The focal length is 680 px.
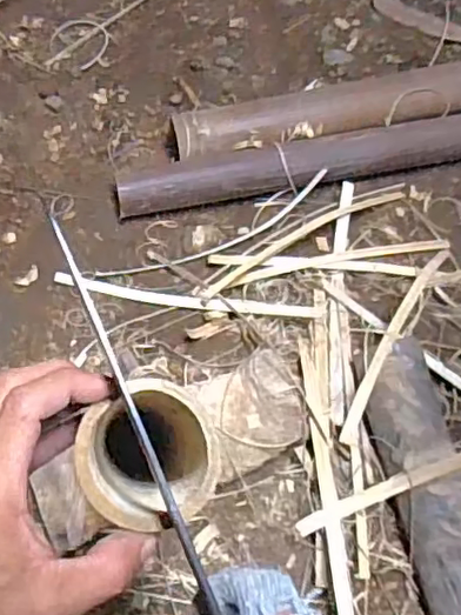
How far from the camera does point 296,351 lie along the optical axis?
0.80 meters

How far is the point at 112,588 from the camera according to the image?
0.977 feet

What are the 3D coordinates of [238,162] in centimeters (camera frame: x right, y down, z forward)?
(0.9, -18.7, 87.3)

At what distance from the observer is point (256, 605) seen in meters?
0.28

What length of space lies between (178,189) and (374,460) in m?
0.40

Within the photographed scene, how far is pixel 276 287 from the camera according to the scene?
840mm

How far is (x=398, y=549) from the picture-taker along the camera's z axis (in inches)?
28.43

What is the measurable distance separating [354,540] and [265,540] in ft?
0.29

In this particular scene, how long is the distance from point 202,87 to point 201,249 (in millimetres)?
289

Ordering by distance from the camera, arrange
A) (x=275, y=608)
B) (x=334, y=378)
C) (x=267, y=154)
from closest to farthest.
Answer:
1. (x=275, y=608)
2. (x=334, y=378)
3. (x=267, y=154)

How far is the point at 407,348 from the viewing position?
2.452 ft

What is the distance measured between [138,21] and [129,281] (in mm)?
472

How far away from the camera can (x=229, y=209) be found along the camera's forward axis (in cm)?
91.2

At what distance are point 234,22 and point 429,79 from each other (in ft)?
1.07

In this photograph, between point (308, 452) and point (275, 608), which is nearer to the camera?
point (275, 608)

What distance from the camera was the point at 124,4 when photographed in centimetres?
107.3

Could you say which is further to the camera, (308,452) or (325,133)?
(325,133)

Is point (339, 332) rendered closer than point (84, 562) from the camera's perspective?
No

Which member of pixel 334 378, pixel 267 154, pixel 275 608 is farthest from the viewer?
pixel 267 154

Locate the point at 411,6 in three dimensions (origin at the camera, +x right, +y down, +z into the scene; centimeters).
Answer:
(28.0, -47.1, 107.4)

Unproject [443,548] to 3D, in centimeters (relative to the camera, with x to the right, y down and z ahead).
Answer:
(20.0, 22.8, 68.5)

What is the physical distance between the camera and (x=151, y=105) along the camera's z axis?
98.8 cm

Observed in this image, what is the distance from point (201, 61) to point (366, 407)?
594 mm
